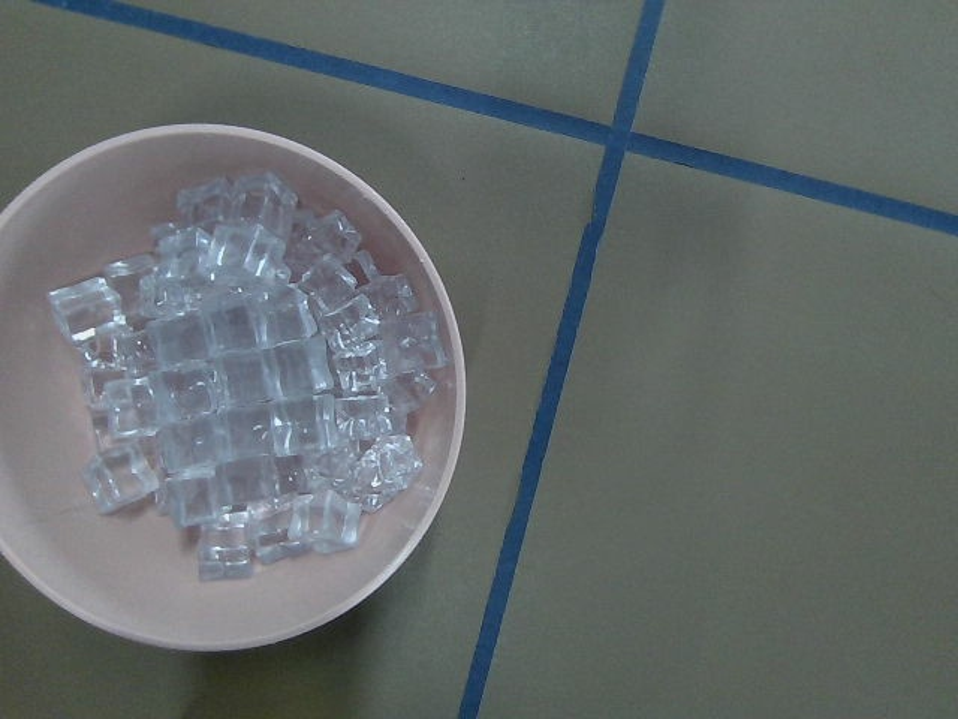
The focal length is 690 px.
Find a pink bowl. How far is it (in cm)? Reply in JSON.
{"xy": [121, 569], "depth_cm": 29.9}
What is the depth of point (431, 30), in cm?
35.0
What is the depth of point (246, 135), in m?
0.260
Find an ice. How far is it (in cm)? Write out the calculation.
Location: (117, 475)
Edge pixels: (106, 449), (132, 502)
Size in pixels = sqrt((132 - 106)^2 + (502 - 449)^2) = 59 px
Actual size: about 2.7 cm
Depth = focal length * actual size / size in pixels = 690 * 2.7 / 59 = 31.6 cm
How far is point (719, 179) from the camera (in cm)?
35.2
